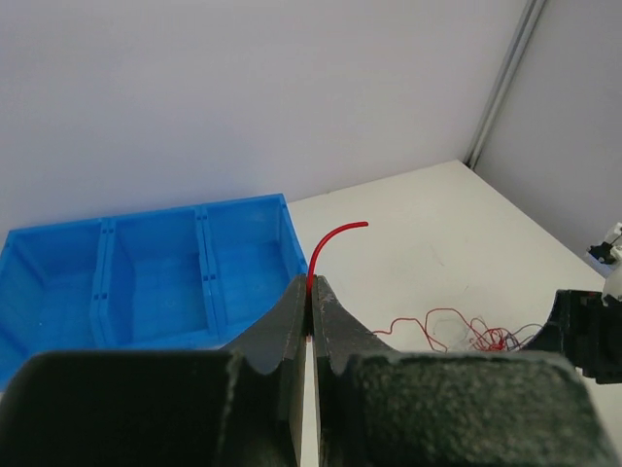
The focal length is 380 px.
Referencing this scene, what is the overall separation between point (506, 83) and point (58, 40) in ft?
2.91

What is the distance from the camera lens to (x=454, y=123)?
93.3 cm

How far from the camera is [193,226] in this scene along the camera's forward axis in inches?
27.37

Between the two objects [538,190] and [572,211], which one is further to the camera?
[538,190]

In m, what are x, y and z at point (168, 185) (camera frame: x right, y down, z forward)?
(-0.267, -0.100, 0.702)

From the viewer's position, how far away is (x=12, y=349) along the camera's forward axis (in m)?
0.55

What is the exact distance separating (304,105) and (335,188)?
9.43 inches

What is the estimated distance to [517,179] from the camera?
3.105 feet

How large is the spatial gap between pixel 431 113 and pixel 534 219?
36.6 centimetres

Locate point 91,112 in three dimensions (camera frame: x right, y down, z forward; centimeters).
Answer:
(-32.9, -18.9, 56.1)

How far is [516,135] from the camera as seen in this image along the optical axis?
0.92 m

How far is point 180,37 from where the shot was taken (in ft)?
1.79

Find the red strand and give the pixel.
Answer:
(319, 248)

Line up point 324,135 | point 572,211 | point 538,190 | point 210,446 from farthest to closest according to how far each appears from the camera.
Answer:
1. point 538,190
2. point 572,211
3. point 324,135
4. point 210,446

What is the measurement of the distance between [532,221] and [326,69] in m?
0.58

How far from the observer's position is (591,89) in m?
0.74

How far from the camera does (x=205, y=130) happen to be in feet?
2.17

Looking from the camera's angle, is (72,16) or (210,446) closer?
(210,446)
